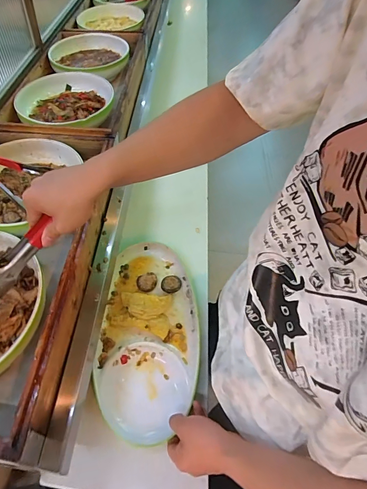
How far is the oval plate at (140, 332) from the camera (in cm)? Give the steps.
Edges: (168, 248), (129, 443)
Real size ≈ 38.3 cm
Apparent size = √((168 - 129)² + (443 - 248)²) = 199 px
Focal length ≈ 320 px
Distance from the camera = focal length · real size / apparent size = 320 · 38.3 / 199 = 61.6 cm
